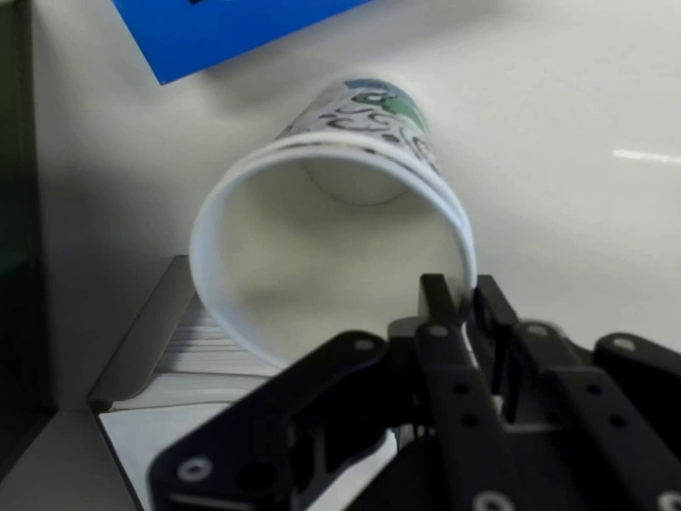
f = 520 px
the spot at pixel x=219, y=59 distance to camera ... 21.5 centimeters
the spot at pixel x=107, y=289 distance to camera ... 35.0 centimeters
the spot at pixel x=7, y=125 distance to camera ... 26.7 centimeters
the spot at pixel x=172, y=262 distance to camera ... 32.1 centimeters
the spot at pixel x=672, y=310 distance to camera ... 31.3 centimeters
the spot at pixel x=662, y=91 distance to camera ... 24.1 centimeters
